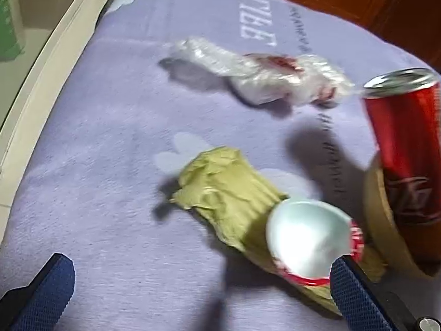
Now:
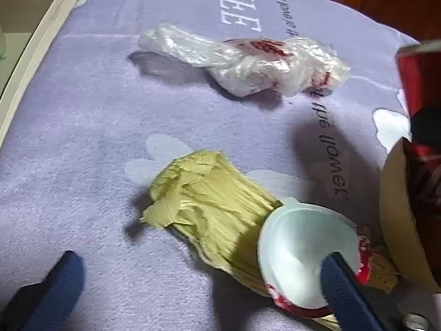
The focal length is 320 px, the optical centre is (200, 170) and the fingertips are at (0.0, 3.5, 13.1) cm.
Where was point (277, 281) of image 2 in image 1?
[282, 261]
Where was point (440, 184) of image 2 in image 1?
[411, 199]
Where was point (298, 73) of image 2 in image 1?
[308, 87]
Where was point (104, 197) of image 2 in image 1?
[136, 182]
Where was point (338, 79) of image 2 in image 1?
[343, 94]
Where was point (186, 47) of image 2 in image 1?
[212, 58]
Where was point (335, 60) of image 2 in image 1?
[342, 76]
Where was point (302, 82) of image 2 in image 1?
[310, 95]
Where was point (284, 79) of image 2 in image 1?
[295, 91]
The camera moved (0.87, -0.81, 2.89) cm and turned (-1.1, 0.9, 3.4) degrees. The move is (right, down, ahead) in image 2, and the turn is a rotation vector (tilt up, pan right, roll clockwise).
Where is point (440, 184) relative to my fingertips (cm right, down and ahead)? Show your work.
In image 1: (411, 199)
Lens distortion: too large to triangulate
Depth by eye: about 13.4 cm
Right of the camera: about 12.7 cm
Down from the camera: about 0.7 cm
From the fingertips = (right, down, depth) - fingertips = (12.7, 0.7, 13.4) - (0.0, 3.5, 13.1) = (12.7, -2.8, 0.3) cm
Between the fingers? no
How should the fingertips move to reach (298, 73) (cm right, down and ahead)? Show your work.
In image 1: (308, 87)
Lens distortion: too large to triangulate
Depth by eye: about 19.9 cm
Right of the camera: about 6.5 cm
Down from the camera: about -6.5 cm
From the fingertips = (right, down, depth) - fingertips = (6.5, -6.5, 19.9) - (0.0, 3.5, 13.1) = (6.5, -10.0, 6.8) cm
Between the fingers? no
